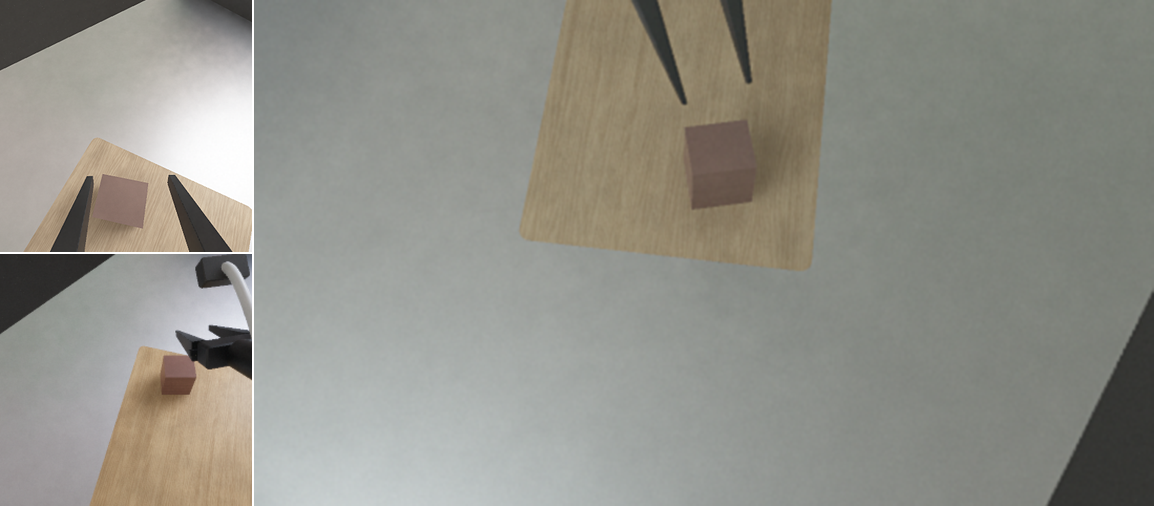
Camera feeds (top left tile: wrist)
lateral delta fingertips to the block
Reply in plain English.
Measured sideways from the fingers, the position of the block is 0.4 centimeters left.
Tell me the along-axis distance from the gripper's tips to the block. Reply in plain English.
The along-axis distance from the fingertips to the block works out to 6.2 centimeters.
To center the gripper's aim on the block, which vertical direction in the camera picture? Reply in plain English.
In the camera picture, the vertical way to aim at the block is down.
